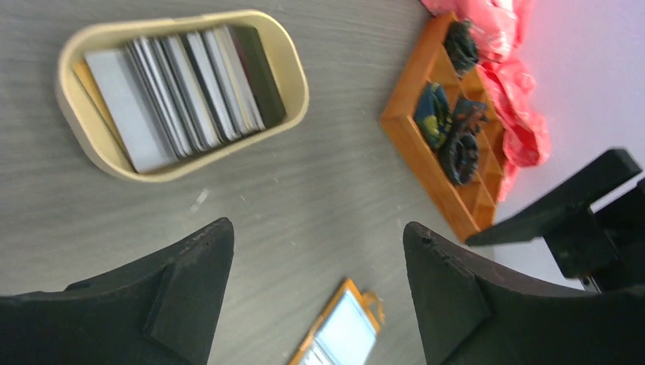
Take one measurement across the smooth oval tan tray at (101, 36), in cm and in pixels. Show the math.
Actual span ≈ 19.1 cm
Opposite edges: (62, 109), (307, 86)
Span in pixels = √((307 − 62)² + (109 − 86)²) = 246 px
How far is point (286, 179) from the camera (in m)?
0.35
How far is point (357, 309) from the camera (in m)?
0.41
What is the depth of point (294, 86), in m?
0.32
